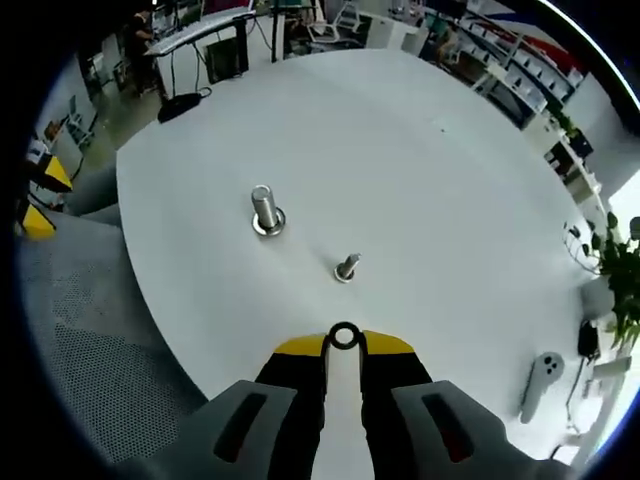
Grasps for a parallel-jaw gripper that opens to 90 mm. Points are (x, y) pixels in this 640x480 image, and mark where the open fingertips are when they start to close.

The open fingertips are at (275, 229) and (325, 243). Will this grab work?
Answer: No

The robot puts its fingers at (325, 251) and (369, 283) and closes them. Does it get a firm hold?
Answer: Yes

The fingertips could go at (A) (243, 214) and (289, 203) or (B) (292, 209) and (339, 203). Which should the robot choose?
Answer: A

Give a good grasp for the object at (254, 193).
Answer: [[238, 227], [294, 196]]

